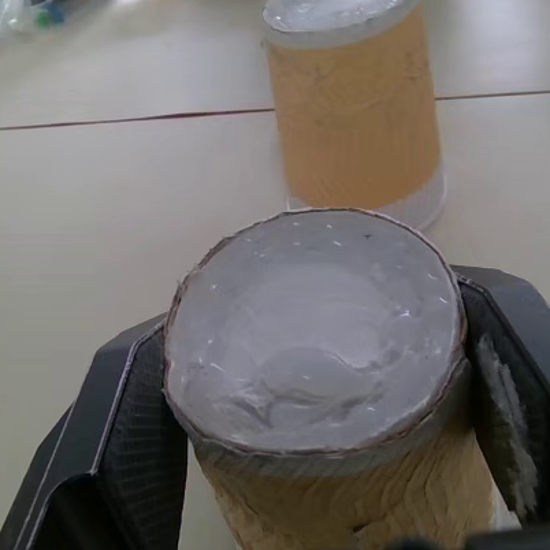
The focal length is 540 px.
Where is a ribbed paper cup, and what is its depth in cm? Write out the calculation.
Pixel: (319, 372)
Endpoints: (175, 410), (466, 364)
Size in the image = √((466 − 175)² + (410 − 364)²) = 295 px
Physical size ≈ 4.1 cm
Depth = focal length × physical size ÷ size in the image = 540 × 4.1 ÷ 295 = 7.5 cm
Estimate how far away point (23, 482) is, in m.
0.062
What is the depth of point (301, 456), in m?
0.069
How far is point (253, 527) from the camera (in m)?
0.085
